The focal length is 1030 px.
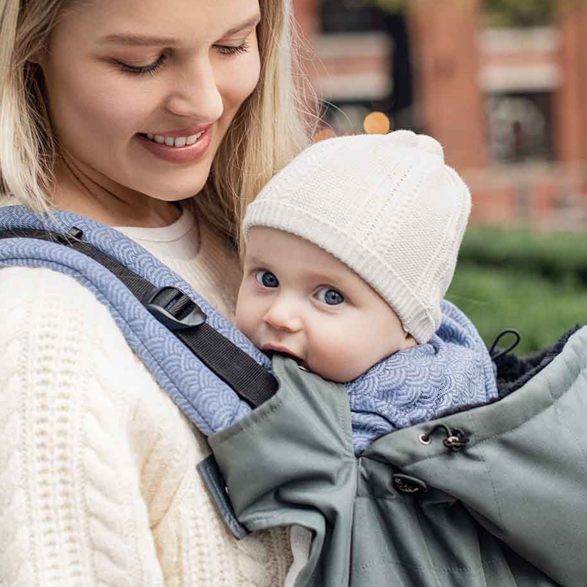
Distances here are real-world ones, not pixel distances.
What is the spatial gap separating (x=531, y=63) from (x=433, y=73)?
3.74 m

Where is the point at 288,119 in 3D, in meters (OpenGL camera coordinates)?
(-0.01, 0.37, -2.17)

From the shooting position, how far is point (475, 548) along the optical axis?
168 cm

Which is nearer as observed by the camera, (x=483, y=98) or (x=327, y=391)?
(x=327, y=391)

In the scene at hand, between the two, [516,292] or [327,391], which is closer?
[327,391]

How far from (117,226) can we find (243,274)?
0.30 metres

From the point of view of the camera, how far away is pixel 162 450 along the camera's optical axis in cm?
153

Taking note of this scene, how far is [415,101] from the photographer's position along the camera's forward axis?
2490cm

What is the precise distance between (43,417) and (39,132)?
23.6 inches

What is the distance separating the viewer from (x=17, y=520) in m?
1.41

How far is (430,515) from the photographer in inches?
64.8

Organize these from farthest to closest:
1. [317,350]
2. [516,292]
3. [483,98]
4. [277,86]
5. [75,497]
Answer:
1. [483,98]
2. [516,292]
3. [277,86]
4. [317,350]
5. [75,497]

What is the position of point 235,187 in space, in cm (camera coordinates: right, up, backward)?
(-12, 22, -215)

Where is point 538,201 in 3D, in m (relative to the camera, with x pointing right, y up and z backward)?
(5.17, 1.95, -21.75)

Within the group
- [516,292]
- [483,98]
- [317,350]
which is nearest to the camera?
[317,350]

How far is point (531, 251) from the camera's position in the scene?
9753 mm

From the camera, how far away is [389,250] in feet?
5.79

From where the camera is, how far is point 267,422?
1.54m

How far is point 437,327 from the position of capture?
1907mm

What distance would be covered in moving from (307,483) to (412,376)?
288 millimetres

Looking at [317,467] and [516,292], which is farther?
[516,292]

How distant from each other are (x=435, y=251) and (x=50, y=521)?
2.71 ft

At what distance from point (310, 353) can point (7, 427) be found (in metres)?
0.52
